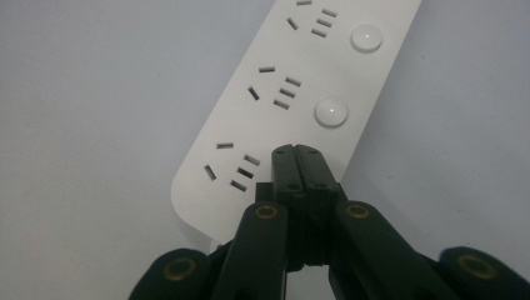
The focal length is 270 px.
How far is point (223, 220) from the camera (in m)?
0.12
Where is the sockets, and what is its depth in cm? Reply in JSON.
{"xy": [275, 90], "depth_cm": 12.8}
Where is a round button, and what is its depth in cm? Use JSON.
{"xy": [331, 113], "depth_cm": 12.3}
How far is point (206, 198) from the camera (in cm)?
11.9
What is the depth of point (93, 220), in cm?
15.1
